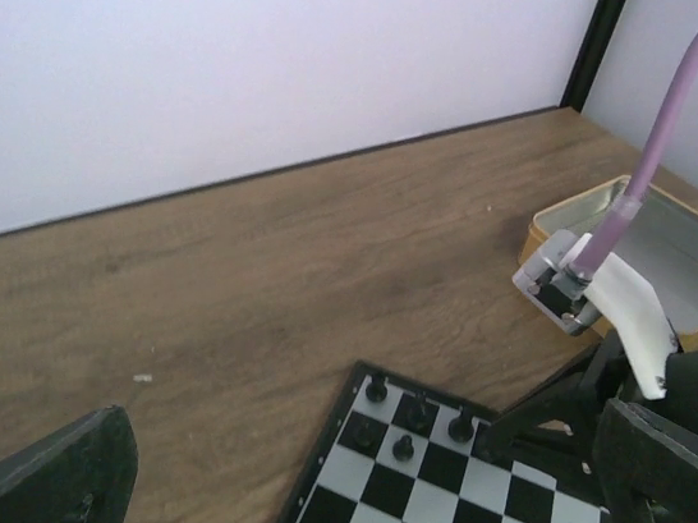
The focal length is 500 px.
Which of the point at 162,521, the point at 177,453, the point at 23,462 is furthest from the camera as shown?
the point at 177,453

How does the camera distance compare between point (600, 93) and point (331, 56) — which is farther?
point (600, 93)

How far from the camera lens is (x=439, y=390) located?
0.411 meters

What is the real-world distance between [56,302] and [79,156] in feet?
0.568

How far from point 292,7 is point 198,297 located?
33.5 cm

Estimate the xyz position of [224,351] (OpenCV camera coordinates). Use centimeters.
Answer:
(-11.1, 7.9, 45.0)

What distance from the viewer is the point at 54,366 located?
1.413 feet

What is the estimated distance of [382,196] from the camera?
2.046ft

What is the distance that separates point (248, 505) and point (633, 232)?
52.0cm

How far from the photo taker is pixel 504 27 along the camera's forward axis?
70.7 cm

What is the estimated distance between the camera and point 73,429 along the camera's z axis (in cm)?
8.3

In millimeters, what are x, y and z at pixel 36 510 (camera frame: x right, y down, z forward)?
(-43, 35, 71)

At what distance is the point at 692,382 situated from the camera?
0.666 ft

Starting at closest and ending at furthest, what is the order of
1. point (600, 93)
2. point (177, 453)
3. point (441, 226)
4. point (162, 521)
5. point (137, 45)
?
point (162, 521)
point (177, 453)
point (137, 45)
point (441, 226)
point (600, 93)

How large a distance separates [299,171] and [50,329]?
1.097 feet

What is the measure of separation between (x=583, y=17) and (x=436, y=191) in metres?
0.411

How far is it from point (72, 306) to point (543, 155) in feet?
2.046

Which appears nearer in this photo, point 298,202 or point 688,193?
point 298,202

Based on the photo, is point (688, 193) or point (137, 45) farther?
point (688, 193)

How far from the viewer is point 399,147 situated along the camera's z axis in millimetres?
706

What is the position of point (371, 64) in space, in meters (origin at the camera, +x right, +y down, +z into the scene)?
(0.029, -0.257, 0.648)

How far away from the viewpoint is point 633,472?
82mm

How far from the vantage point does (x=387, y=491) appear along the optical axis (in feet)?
1.153
